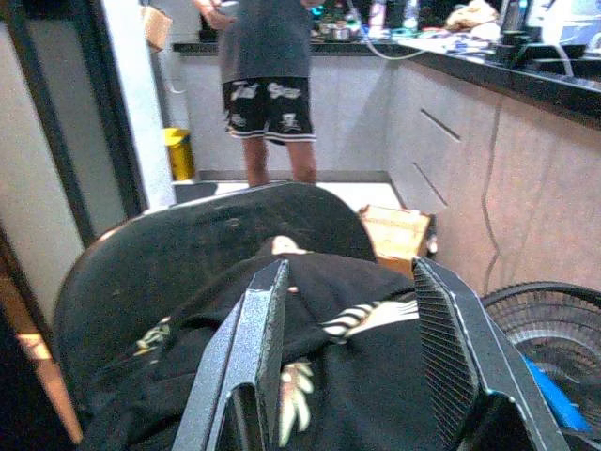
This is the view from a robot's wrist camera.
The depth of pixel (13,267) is 90.5 cm.
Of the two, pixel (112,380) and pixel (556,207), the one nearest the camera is pixel (112,380).
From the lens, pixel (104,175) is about 86.7 cm away.
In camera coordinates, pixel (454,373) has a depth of 7.5 cm.
